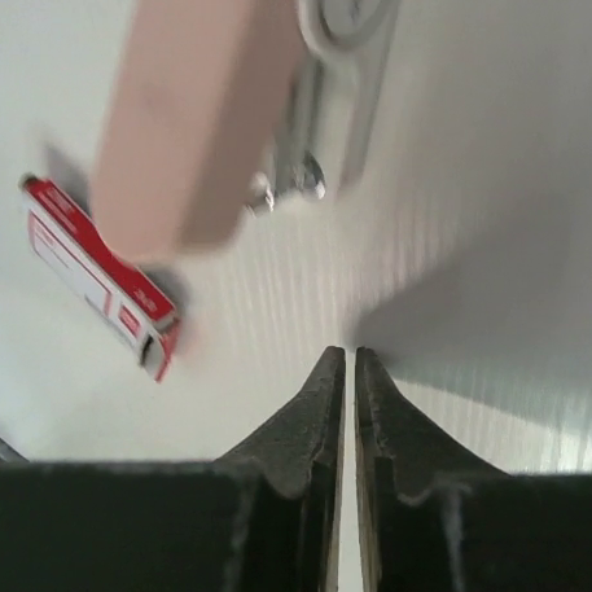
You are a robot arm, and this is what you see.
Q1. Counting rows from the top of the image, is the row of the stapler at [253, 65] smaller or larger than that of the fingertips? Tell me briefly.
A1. The row number is smaller for the stapler at [253, 65].

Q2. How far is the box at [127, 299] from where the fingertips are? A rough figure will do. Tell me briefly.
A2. The straight-line distance between the gripper tips and the box at [127, 299] is 8 centimetres.

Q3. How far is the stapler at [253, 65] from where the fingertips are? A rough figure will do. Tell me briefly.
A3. The straight-line distance between the gripper tips and the stapler at [253, 65] is 9 centimetres.

